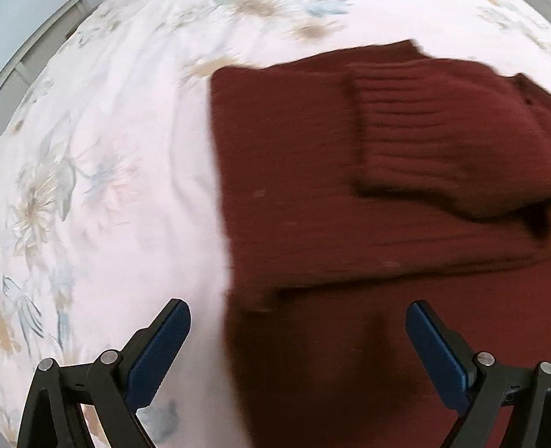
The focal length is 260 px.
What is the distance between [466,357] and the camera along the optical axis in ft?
0.19

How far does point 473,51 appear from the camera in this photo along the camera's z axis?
8.00 inches

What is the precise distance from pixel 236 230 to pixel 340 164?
75 mm

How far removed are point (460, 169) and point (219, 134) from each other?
159 millimetres

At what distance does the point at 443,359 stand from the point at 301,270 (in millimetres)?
86

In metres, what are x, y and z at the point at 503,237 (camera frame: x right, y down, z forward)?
(0.147, 0.009, 0.121)

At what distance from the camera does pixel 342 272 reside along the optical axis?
0.13 m

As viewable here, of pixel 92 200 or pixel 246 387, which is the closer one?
pixel 246 387

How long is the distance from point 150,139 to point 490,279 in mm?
278

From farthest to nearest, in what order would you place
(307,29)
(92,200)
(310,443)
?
(307,29) → (92,200) → (310,443)

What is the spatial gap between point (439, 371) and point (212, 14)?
437 mm

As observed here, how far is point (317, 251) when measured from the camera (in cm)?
14.1

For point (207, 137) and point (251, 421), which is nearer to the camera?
point (251, 421)

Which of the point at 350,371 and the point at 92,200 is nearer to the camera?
the point at 350,371

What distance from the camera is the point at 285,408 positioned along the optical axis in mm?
120

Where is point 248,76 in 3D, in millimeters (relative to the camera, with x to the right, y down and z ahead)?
(-23, -118, 186)

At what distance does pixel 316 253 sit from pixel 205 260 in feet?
0.23

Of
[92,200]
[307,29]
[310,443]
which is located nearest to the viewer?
[310,443]

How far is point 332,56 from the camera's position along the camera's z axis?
0.19m

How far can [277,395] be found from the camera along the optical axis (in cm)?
12.3

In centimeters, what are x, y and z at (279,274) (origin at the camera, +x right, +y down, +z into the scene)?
(0.2, 2.7, 13.9)

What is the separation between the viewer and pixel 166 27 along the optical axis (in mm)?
286

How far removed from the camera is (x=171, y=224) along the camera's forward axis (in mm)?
169
